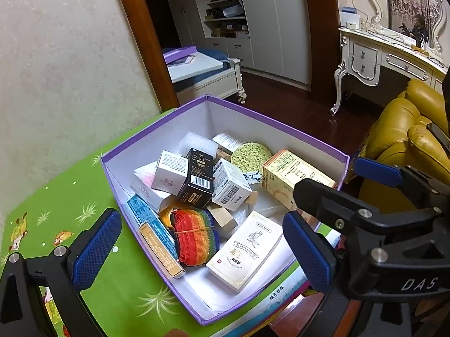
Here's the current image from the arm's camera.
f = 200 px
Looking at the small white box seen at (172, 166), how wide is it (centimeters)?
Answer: 3.5 centimetres
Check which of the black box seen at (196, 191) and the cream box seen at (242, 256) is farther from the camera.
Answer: the black box
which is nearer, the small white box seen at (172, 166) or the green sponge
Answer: the small white box
